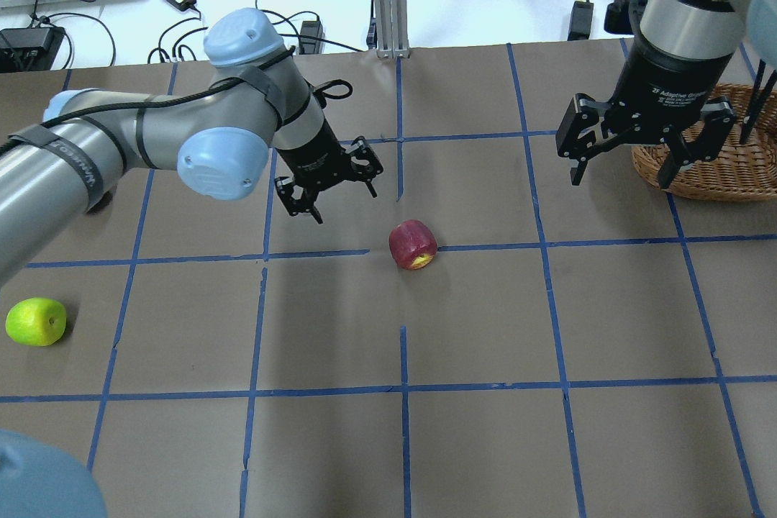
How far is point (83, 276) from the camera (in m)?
0.90
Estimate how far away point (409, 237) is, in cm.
81.6
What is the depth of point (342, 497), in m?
0.73
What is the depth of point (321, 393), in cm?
78.9
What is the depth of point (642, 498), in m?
0.71
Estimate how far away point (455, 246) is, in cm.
87.9
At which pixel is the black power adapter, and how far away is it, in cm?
(581, 19), 115.5 cm
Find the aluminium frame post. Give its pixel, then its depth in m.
(392, 16), 0.971 m
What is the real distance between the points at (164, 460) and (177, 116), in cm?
54.4
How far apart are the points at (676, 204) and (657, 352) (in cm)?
27.9
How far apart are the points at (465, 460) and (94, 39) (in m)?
1.31
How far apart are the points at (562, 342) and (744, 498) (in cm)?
31.4
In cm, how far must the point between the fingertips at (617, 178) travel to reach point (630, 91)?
13.6
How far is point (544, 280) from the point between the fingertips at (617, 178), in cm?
32.2
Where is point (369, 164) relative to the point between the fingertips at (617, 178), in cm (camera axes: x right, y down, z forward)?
-27.7, -4.7, 16.8
